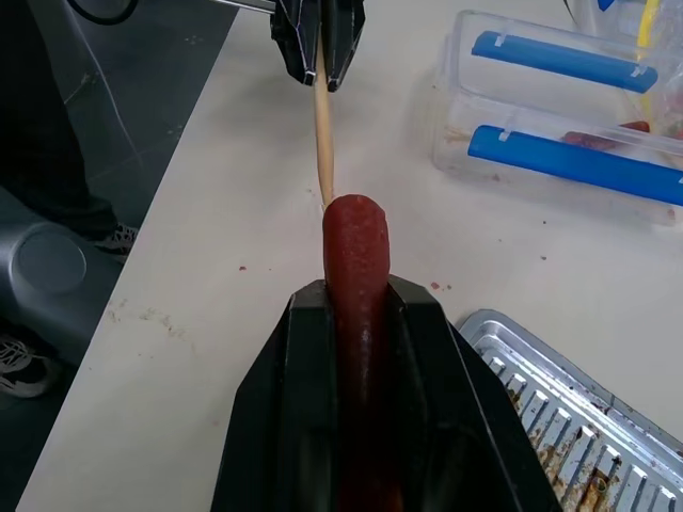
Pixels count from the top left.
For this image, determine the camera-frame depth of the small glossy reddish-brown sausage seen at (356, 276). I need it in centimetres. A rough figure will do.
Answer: 9 centimetres
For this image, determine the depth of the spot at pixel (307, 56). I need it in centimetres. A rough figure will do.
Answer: 14 centimetres
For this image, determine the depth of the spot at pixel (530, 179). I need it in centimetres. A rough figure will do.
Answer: 30 centimetres
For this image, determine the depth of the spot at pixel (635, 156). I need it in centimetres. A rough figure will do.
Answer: 27 centimetres
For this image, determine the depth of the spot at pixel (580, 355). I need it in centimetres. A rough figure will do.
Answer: 22 centimetres
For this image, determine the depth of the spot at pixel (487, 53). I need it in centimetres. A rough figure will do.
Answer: 34 centimetres
